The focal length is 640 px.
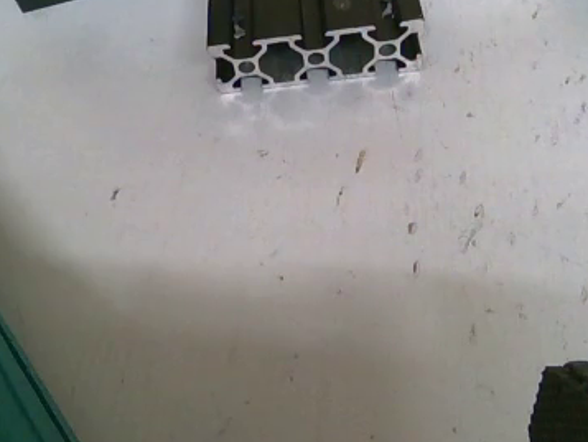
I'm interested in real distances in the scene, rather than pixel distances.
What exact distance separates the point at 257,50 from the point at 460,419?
0.108 m

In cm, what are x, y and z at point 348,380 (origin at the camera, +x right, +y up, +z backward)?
(1.2, -3.6, -15.1)

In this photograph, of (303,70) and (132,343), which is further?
(303,70)

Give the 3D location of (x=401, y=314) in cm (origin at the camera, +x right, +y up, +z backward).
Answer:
(2.5, -2.2, -15.7)

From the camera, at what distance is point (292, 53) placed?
190 mm

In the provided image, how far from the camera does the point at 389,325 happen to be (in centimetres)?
15.6

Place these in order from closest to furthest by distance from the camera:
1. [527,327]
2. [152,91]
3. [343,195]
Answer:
[527,327]
[343,195]
[152,91]

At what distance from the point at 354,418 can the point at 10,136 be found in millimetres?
136

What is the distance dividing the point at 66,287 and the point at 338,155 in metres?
0.082

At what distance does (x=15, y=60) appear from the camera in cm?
21.6

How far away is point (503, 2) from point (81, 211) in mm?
145

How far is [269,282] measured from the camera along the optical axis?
0.165 metres

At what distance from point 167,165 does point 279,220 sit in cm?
3.9

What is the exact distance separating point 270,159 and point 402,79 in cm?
4.7

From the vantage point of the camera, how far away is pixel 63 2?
225mm

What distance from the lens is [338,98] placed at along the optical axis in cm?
19.1

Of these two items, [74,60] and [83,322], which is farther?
[74,60]

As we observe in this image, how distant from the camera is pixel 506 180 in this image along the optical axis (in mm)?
170

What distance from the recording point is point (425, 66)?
193 mm

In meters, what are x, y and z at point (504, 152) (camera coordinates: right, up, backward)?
(0.056, 0.018, -0.173)

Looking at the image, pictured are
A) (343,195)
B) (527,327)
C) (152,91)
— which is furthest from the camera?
(152,91)

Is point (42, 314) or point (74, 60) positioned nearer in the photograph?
point (42, 314)

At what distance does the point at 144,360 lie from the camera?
15.8 centimetres
